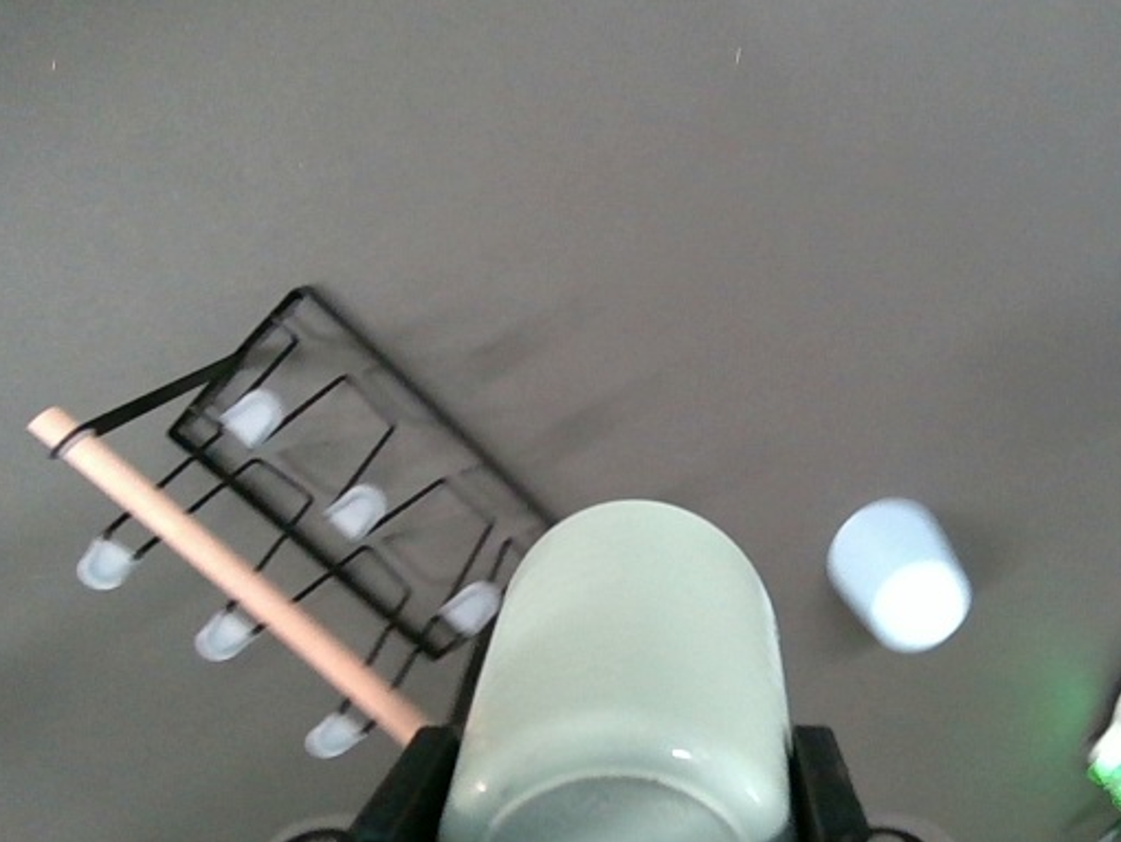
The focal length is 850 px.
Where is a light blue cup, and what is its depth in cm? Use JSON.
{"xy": [900, 574], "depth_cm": 50.1}
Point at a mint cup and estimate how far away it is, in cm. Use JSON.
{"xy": [614, 673], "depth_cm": 13.9}
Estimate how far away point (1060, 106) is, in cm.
50.3
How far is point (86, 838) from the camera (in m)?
0.627
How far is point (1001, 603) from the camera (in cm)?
60.9
